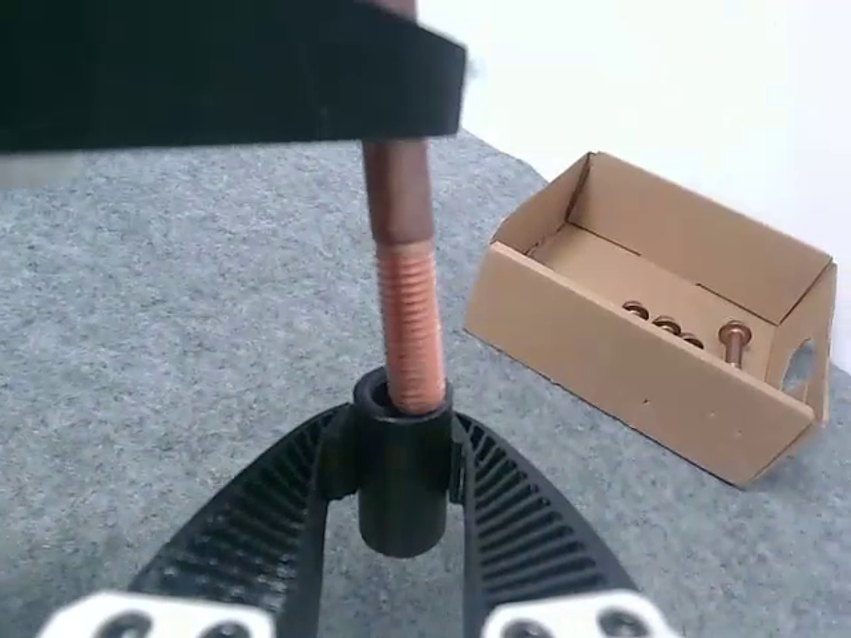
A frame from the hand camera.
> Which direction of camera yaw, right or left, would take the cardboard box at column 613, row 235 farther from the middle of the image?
Left.
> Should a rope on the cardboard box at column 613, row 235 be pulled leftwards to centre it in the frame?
Yes.
